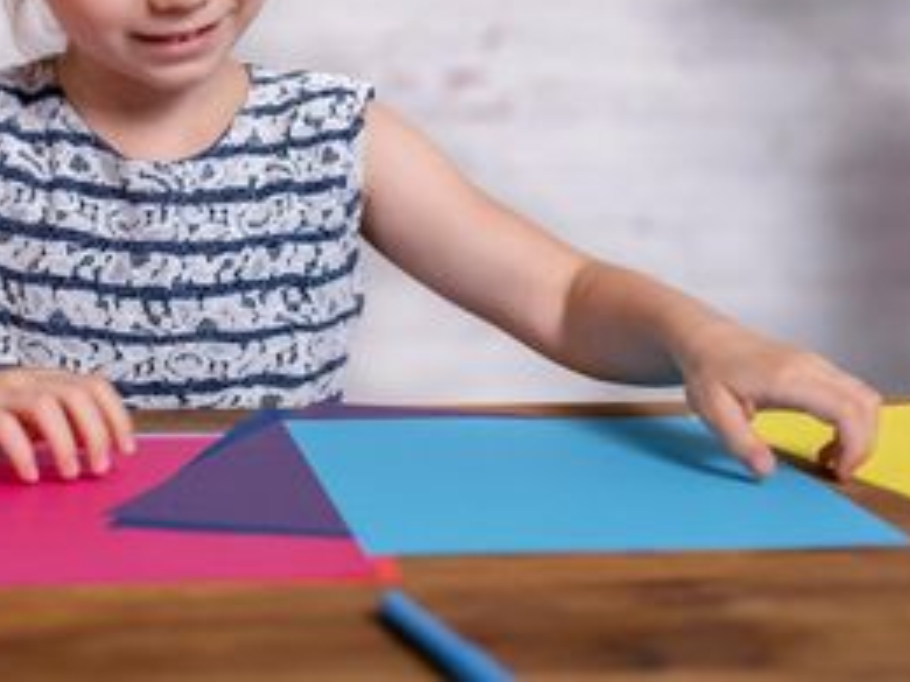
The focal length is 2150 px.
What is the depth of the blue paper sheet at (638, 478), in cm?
81.4
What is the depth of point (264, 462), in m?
0.80
